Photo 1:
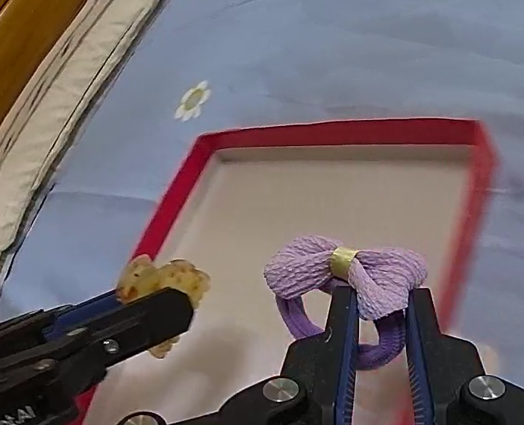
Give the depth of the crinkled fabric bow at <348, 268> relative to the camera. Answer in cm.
13.2

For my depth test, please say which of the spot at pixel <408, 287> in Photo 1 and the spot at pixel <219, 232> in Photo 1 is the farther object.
spot at pixel <219, 232> in Photo 1

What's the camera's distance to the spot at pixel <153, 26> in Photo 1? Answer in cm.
66.1

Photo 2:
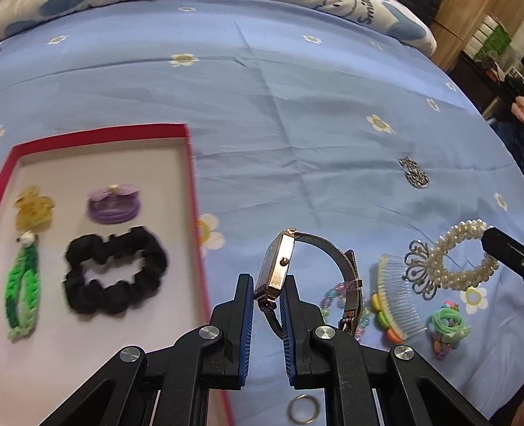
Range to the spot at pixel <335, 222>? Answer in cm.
24.9

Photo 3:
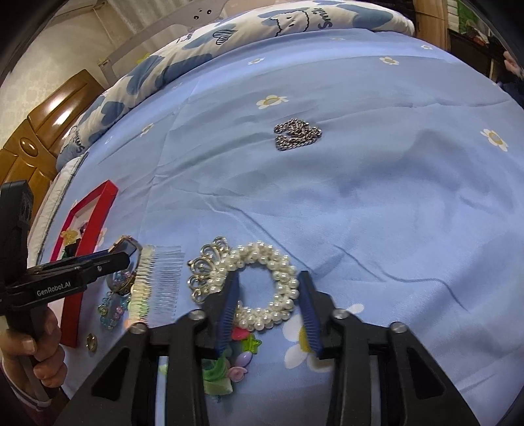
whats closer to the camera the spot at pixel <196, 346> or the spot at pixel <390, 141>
spot at pixel <196, 346>

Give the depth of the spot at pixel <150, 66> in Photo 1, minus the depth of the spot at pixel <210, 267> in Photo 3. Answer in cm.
41.5

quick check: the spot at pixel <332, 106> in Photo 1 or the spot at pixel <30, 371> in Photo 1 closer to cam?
spot at pixel <30, 371> in Photo 1

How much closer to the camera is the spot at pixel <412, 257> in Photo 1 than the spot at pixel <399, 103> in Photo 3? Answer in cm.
5.4

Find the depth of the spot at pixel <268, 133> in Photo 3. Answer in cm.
21.9

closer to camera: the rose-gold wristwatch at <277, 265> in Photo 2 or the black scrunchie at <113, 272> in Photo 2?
rose-gold wristwatch

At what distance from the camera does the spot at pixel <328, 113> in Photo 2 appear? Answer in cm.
35.0

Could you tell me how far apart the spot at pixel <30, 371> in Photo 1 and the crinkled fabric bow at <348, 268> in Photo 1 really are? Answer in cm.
10.3

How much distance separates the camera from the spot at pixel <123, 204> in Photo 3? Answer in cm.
25.4

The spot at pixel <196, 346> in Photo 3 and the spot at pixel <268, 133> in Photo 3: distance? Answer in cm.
22.0

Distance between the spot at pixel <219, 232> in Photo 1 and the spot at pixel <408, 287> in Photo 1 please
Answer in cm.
19.0

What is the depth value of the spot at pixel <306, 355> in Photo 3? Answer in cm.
9.3

